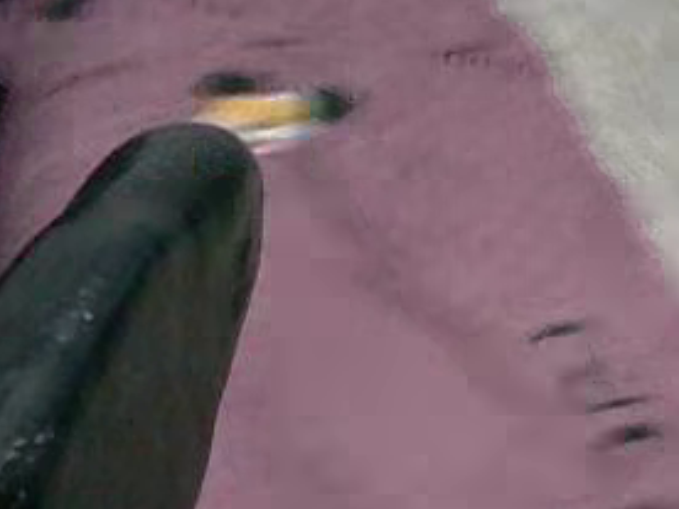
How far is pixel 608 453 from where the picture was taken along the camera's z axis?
1.788ft

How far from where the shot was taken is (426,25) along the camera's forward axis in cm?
97.9

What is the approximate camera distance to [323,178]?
77.4 cm

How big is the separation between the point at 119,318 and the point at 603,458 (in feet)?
1.670

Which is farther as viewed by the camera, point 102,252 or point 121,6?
point 121,6

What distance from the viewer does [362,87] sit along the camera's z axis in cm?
88.0

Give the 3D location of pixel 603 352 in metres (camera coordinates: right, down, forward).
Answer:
(0.162, 0.061, 0.609)

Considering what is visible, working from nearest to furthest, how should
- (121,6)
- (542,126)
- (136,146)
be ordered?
(136,146) < (542,126) < (121,6)

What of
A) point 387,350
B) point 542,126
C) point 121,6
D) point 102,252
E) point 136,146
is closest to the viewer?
point 102,252

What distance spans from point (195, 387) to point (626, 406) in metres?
0.518

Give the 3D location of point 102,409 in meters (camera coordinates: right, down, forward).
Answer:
(-0.015, 0.010, 0.069)

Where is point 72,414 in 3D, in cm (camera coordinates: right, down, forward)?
(-1.6, 0.9, 6.6)

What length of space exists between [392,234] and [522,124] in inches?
7.78

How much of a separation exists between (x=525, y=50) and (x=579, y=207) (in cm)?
28.1

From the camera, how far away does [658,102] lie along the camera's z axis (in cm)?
93.3

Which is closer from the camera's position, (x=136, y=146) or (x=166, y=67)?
(x=136, y=146)

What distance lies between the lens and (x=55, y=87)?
2.917 ft

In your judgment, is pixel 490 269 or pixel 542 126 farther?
pixel 542 126

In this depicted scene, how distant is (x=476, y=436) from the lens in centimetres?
56.3

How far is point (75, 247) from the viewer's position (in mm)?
78

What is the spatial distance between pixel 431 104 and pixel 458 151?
0.079 m

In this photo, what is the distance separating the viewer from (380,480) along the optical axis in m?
0.539

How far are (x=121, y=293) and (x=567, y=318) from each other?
0.584 metres
